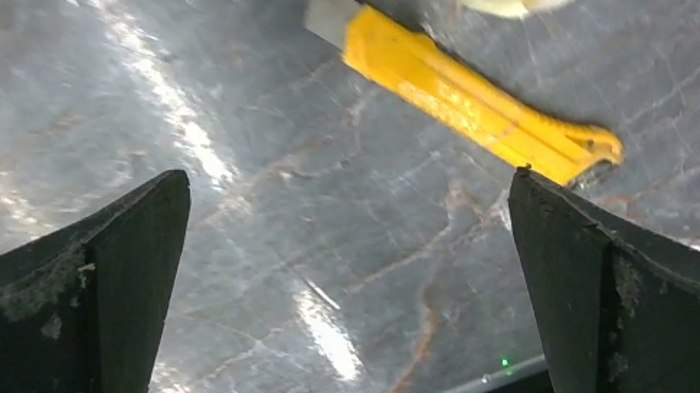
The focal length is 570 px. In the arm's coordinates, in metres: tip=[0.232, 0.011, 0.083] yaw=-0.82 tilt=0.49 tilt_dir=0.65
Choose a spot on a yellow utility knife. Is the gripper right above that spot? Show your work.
Yellow utility knife: pixel (398, 58)
Going straight down, the gripper lands at: (337, 88)
Offset right in the picture ≈ 0.021 m
Offset up in the picture ≈ 0.016 m
Picture right, in the arm's axes = (cos(yaw), sin(yaw)) = (cos(-0.82), sin(-0.82)) = (0.682, -0.731)
Picture up, in the arm's axes = (-sin(yaw), cos(yaw)) = (0.731, 0.682)
Move = offset right * picture right + offset up * picture up = 0.021 * (0.682, -0.731) + 0.016 * (0.731, 0.682) = (0.026, -0.004) m
Goal = tip + move = (0.232, 0.011) + (0.026, -0.004) = (0.258, 0.007) m
Length of the move = sqrt(0.026^2 + (-0.004)^2) = 0.026 m
Lined up (within 0.02 m)? 0.026 >= 0.02, so no
